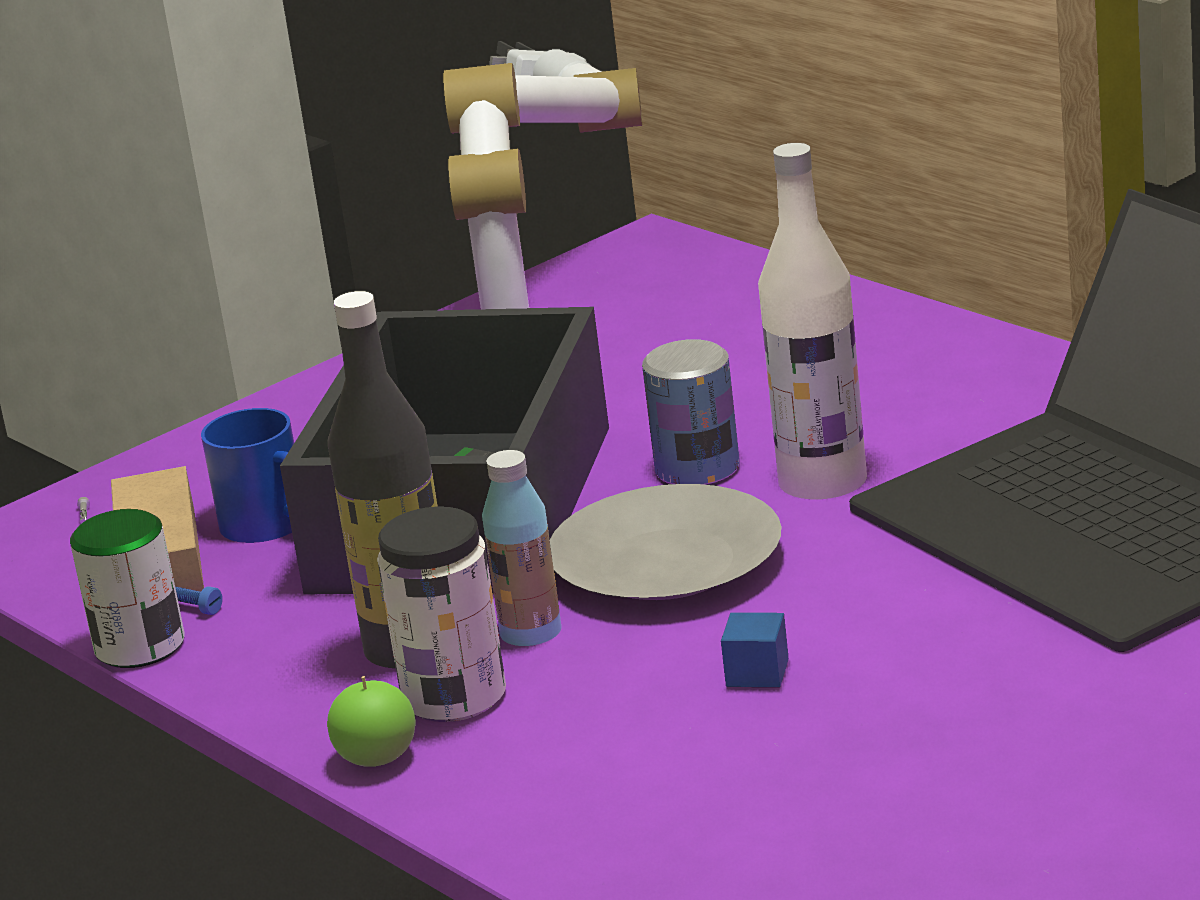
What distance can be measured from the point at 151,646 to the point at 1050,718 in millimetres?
721

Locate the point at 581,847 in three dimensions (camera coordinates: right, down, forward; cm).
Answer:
(-1.3, 27.9, 211.2)

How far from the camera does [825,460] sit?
252.2cm

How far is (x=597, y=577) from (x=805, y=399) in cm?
23.1

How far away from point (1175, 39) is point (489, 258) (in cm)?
291.5

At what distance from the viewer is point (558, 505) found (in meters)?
2.522

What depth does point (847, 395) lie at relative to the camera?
250.7cm

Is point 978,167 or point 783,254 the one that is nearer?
point 783,254

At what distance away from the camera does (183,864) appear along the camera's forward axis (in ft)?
12.709

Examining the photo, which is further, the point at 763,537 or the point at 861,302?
the point at 861,302

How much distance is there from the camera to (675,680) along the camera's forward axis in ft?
7.547

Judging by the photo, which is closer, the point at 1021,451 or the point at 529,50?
the point at 1021,451

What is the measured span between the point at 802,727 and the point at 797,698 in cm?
4.2

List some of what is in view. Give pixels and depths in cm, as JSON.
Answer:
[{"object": "plate", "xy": [664, 541], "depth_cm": 249.5}, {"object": "bolt", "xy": [202, 598], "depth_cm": 246.9}]

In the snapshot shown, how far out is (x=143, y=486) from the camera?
8.561 feet

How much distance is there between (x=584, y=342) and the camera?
103.13 inches

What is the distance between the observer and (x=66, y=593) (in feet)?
8.347

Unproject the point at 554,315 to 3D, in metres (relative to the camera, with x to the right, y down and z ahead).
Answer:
(-0.040, -0.119, 2.652)
